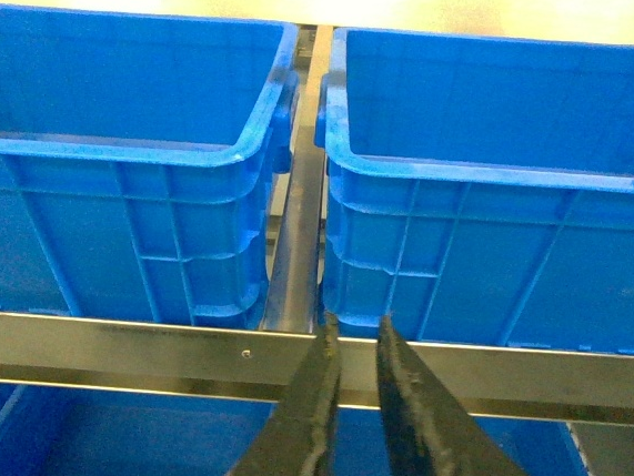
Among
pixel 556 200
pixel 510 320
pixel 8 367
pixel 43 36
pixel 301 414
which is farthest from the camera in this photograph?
pixel 43 36

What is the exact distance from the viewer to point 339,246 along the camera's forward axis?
0.991ft

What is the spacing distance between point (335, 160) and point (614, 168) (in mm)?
510

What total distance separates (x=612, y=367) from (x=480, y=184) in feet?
0.686

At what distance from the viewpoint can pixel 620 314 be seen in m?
0.315

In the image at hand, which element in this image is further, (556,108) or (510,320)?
(556,108)

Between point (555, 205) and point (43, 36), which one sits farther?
point (43, 36)

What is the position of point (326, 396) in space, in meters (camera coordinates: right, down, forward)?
(0.002, 0.026, 0.073)

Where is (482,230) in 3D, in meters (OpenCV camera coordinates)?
(0.101, -0.005, 0.271)

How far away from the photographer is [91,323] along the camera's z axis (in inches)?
13.10

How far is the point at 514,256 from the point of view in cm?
28.4

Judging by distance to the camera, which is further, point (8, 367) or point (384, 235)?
point (8, 367)

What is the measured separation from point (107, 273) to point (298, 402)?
0.919 ft

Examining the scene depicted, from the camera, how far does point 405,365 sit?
8.1cm

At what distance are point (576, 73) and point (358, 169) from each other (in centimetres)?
41.8

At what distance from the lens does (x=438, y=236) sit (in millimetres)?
275

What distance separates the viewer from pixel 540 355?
1.097ft

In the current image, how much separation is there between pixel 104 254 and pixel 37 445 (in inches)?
25.46

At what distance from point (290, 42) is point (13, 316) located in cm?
33.6

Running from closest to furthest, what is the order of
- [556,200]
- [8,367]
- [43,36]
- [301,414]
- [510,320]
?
[301,414] < [556,200] < [510,320] < [8,367] < [43,36]

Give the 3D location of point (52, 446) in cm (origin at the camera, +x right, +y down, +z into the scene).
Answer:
(-46.8, 37.0, 78.1)

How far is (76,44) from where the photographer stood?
508mm

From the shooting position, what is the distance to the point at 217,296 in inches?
12.88
